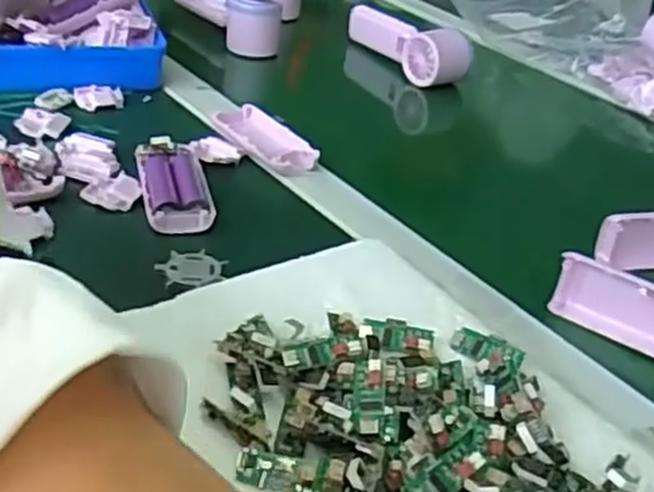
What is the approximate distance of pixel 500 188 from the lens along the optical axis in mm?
1699

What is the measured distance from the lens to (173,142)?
0.564 m

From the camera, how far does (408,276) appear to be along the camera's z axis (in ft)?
1.519

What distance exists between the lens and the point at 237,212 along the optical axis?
1.836 feet

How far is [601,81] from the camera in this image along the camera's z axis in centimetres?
84.1

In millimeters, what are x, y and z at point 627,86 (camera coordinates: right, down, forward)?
(329, -174, 836)

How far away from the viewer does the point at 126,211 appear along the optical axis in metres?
0.520

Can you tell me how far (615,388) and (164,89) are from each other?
1.504 feet

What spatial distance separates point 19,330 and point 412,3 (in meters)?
0.975

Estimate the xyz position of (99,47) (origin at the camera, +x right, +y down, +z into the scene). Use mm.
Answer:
(-193, -169, 657)

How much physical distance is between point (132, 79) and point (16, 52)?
0.094 metres

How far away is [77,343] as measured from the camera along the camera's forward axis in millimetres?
202

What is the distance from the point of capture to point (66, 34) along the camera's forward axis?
66.5 cm

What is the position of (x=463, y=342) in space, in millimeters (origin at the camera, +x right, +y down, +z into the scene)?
(73, 52, 413)

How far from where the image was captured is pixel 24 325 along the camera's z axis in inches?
8.11

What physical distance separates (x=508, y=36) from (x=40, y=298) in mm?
837

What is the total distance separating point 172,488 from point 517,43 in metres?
0.832

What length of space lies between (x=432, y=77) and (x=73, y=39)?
1.131 ft
